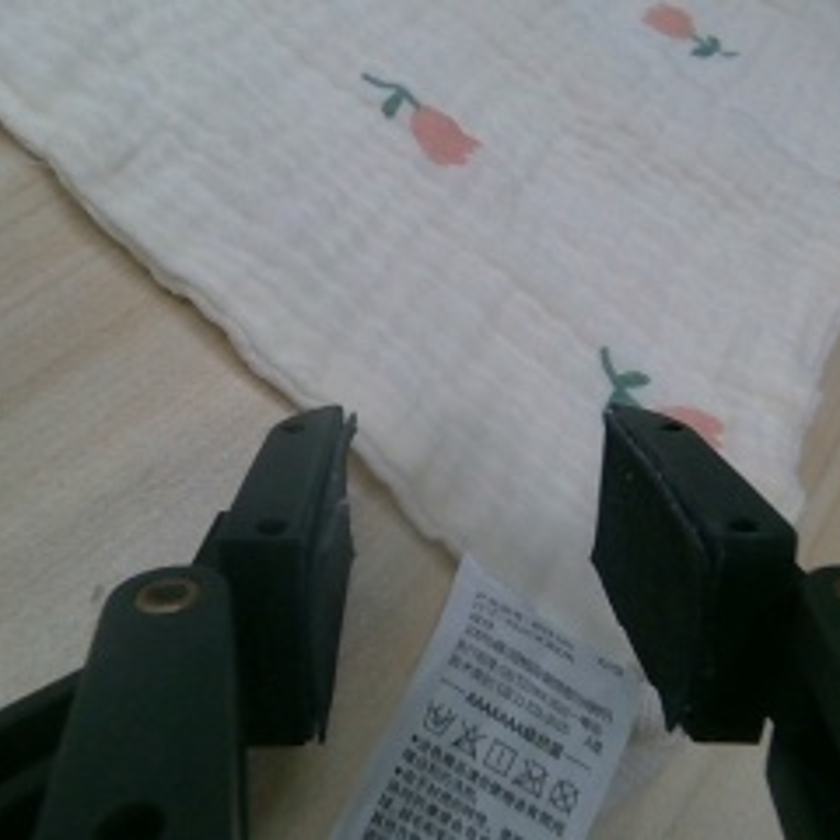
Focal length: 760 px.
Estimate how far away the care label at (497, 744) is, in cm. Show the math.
Real span ≈ 3.2 cm
Edges: (408, 701), (600, 793)
Span in pixels = √((600 − 408)² + (793 − 701)²) = 213 px
Depth = focal length × real span / span in pixels = 760 × 3.2 / 213 = 11.4 cm
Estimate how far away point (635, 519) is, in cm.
8.5
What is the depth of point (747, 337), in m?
0.165
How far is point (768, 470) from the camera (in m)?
0.148
